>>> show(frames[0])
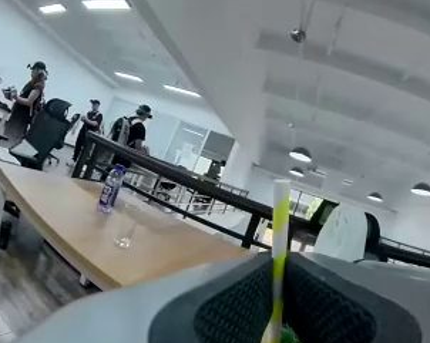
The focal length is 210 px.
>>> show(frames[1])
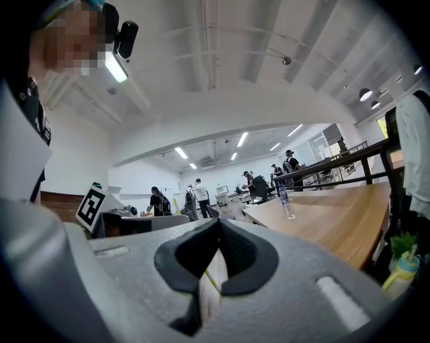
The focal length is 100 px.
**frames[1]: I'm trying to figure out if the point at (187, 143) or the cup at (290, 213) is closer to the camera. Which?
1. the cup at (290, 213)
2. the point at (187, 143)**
1. the cup at (290, 213)

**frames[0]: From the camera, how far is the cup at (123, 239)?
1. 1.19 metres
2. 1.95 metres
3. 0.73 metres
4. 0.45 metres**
3. 0.73 metres

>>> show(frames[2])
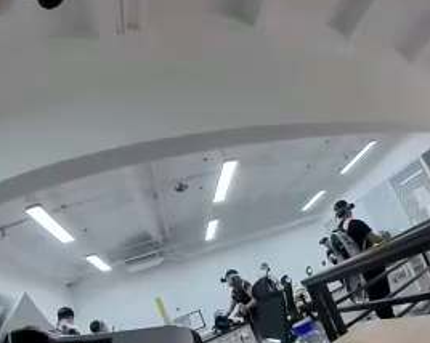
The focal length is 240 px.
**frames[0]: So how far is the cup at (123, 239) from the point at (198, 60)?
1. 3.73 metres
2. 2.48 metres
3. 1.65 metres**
2. 2.48 metres

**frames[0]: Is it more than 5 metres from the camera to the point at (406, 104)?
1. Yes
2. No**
2. No

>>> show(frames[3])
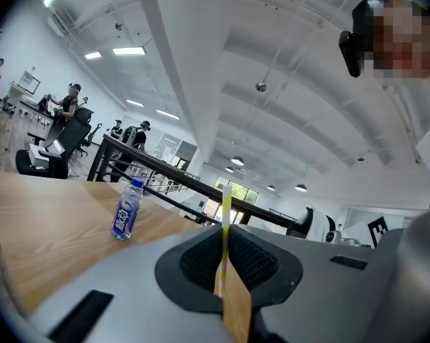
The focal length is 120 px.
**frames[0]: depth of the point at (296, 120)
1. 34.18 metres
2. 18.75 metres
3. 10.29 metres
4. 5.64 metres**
4. 5.64 metres

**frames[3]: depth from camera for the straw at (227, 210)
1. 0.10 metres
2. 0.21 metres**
1. 0.10 metres

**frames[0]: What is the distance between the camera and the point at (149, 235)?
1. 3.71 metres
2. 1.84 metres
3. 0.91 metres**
3. 0.91 metres

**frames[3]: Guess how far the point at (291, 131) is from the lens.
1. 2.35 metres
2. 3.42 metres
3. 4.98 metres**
2. 3.42 metres

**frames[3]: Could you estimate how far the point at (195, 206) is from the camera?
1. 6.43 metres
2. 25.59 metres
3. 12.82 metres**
1. 6.43 metres

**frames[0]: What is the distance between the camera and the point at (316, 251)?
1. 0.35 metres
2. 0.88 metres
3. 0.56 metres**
2. 0.88 metres

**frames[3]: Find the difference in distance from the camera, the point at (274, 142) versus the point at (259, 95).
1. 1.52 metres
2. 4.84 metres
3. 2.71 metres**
1. 1.52 metres

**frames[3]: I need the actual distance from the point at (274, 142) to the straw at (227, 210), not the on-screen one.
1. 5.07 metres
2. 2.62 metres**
1. 5.07 metres

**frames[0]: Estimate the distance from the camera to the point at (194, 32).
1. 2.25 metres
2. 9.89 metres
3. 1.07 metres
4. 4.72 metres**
1. 2.25 metres

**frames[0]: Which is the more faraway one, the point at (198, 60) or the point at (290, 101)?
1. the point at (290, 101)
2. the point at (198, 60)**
1. the point at (290, 101)

